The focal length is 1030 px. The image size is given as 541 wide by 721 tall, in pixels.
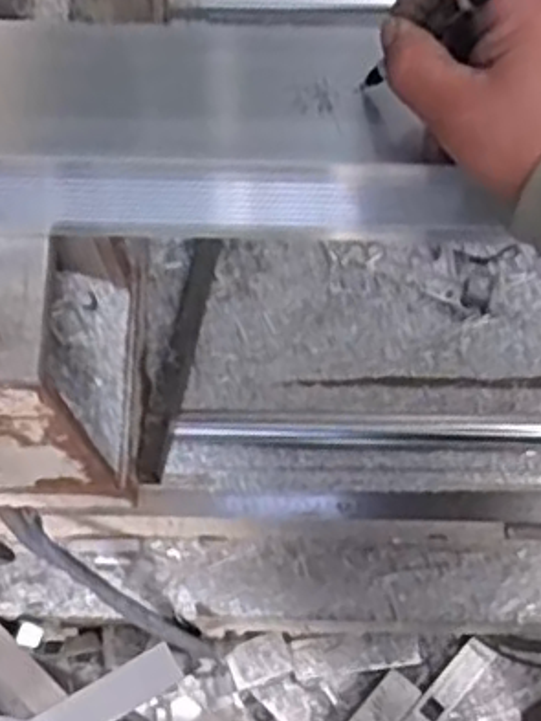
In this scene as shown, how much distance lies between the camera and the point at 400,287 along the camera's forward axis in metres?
1.075

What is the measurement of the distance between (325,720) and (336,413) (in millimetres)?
555

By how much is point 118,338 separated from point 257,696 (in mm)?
638

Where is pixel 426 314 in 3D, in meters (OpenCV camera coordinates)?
(0.160, -0.046, 1.058)

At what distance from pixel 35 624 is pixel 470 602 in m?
0.520

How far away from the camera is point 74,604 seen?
1.225m

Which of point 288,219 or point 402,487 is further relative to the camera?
point 402,487

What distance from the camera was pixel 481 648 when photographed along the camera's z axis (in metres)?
1.337

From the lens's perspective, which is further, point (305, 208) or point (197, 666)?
point (197, 666)

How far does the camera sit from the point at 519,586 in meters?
1.189

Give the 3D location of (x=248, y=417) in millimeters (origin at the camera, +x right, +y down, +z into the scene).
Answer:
(-20, 53, 947)

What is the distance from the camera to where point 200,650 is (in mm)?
1229

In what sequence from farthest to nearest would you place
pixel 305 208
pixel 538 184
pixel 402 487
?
pixel 402 487
pixel 305 208
pixel 538 184

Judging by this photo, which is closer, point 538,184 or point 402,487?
point 538,184

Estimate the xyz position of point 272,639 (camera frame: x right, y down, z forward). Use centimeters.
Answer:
(0.2, 36.1, 130.1)

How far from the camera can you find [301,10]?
1086mm

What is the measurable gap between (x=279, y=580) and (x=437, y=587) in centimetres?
18.7

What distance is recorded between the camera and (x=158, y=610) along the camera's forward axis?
1.199 meters

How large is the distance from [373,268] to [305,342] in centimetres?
11.8

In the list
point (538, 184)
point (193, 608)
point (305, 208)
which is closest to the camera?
point (538, 184)

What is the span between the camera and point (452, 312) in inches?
41.67

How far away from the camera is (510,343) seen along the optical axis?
1.038 metres

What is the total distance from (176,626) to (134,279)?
19.34 inches
